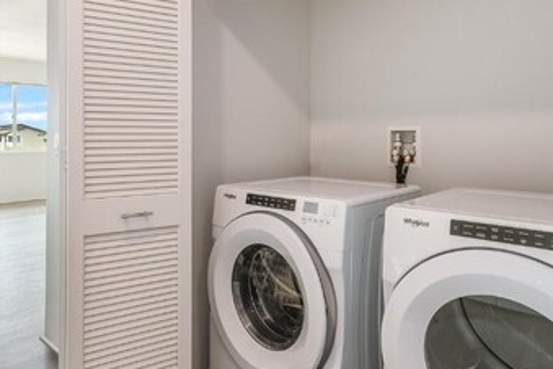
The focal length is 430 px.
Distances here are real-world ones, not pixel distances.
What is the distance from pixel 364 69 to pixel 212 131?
88 centimetres

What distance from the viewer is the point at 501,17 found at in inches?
73.1

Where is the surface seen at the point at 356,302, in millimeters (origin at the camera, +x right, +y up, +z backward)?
(250, -372, -1476)

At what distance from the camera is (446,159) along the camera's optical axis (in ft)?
6.76

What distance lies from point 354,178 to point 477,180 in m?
0.61

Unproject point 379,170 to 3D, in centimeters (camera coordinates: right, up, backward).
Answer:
(52, 8, -228)

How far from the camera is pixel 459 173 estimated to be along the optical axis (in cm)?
203

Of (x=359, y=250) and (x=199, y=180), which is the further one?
(x=199, y=180)

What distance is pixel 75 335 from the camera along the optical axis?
1346mm

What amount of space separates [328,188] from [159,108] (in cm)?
73

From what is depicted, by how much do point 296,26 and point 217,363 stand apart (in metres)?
1.73

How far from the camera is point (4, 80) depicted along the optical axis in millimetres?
6371

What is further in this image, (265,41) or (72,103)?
(265,41)

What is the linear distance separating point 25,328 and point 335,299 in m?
2.00

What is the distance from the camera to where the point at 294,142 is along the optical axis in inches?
95.6

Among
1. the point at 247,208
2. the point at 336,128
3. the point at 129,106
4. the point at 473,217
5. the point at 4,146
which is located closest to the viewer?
the point at 473,217

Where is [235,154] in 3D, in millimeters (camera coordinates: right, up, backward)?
(-207, 157, -2113)

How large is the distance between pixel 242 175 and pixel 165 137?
0.71 meters

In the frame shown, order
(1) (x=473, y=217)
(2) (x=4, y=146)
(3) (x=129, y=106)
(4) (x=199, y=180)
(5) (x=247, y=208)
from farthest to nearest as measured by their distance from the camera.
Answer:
(2) (x=4, y=146)
(4) (x=199, y=180)
(5) (x=247, y=208)
(3) (x=129, y=106)
(1) (x=473, y=217)

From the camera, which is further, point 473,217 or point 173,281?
point 173,281

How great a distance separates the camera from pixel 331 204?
4.69 ft

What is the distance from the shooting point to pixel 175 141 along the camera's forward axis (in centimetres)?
150

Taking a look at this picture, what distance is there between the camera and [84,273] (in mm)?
1346
